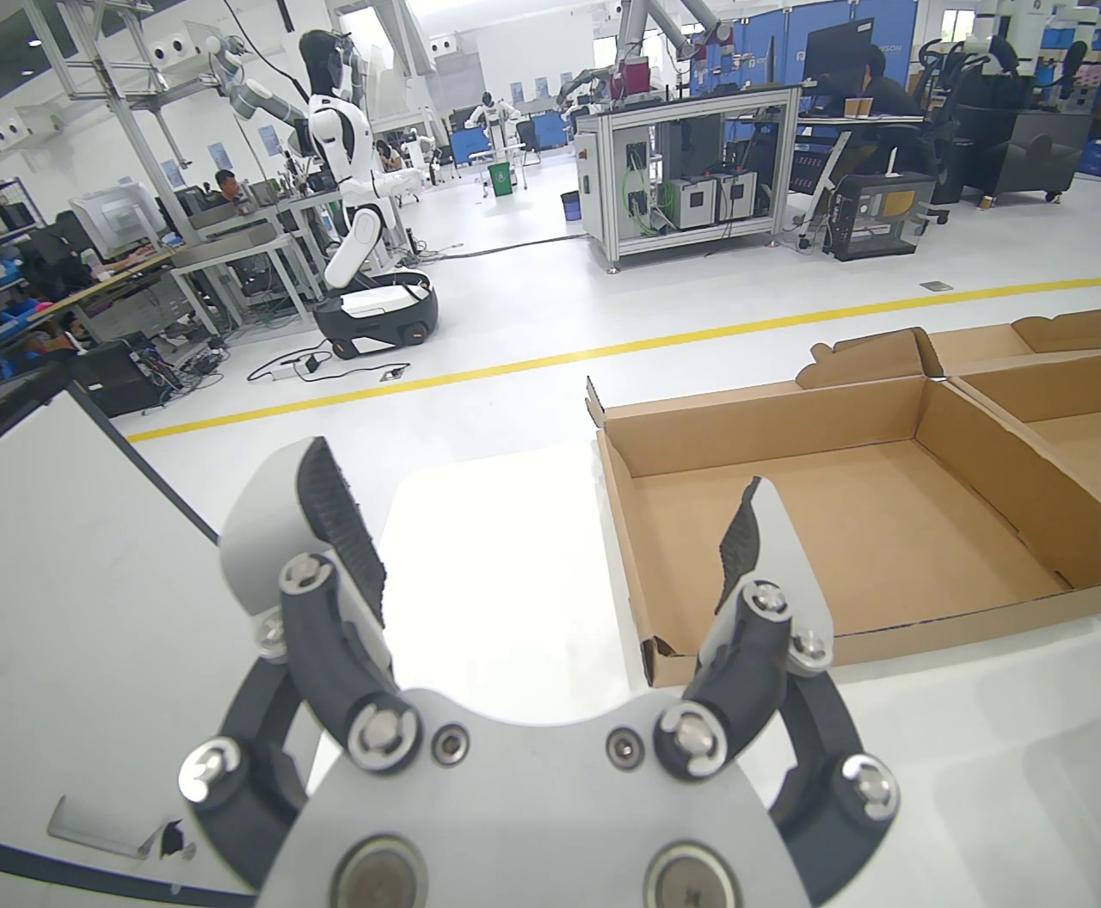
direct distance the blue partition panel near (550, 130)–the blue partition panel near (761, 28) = 393.4 centimeters
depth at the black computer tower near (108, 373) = 245.4 centimeters
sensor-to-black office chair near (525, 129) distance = 569.9 centimeters
